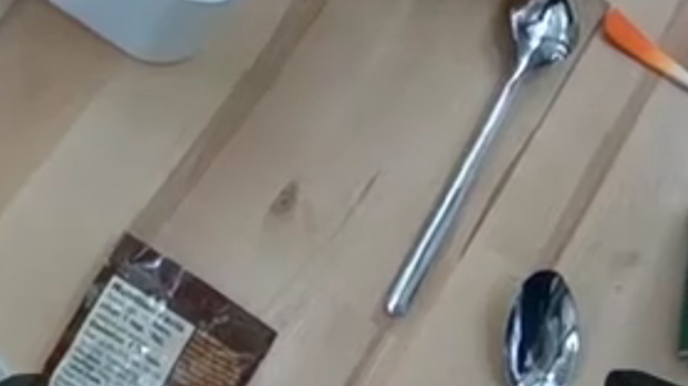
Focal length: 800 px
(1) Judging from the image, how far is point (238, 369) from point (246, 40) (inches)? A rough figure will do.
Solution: That's roughly 6 in.
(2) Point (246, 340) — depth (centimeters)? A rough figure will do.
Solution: Somewhere near 33 cm.
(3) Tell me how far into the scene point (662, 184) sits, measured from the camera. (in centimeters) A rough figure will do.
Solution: Estimated at 44 cm.
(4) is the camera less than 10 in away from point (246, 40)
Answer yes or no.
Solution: no
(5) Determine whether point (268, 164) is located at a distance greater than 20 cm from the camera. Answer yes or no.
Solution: yes
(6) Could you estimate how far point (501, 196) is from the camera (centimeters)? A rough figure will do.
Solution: Around 40 cm.
